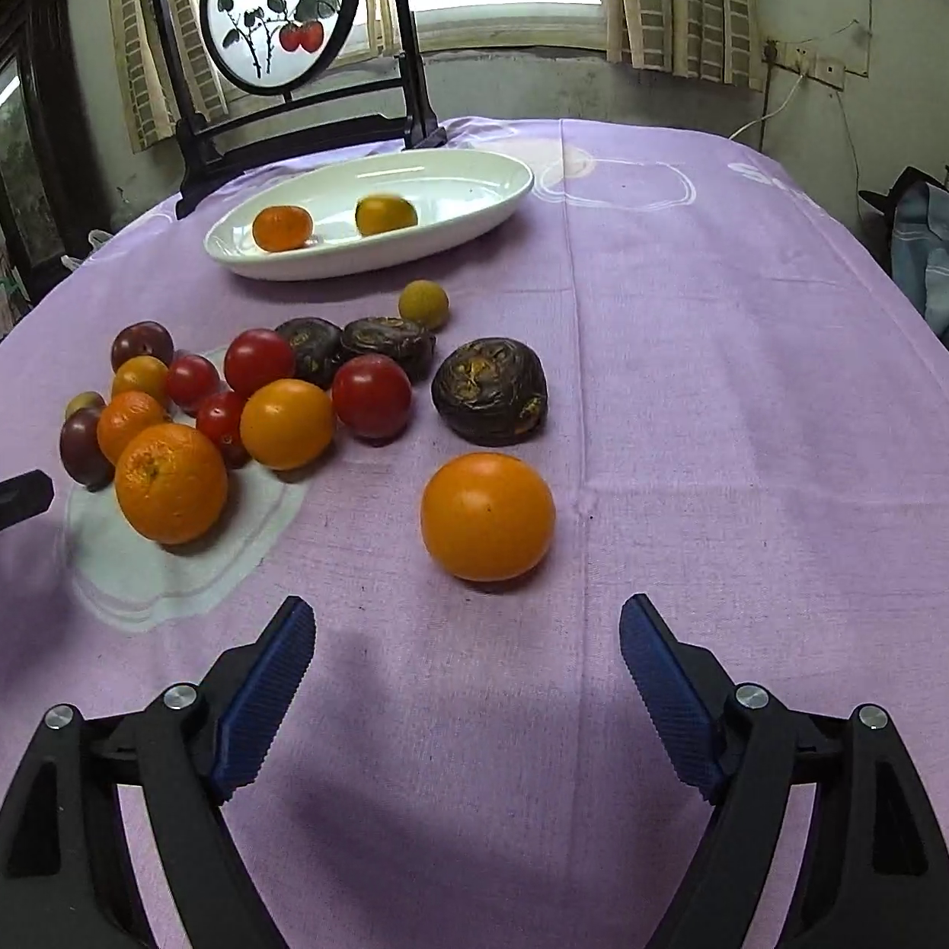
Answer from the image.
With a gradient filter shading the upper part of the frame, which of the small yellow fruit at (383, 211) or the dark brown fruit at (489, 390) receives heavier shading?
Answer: The small yellow fruit
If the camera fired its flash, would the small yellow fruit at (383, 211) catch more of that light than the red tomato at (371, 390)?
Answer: No
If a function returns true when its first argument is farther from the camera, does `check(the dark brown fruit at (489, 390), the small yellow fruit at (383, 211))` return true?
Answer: No
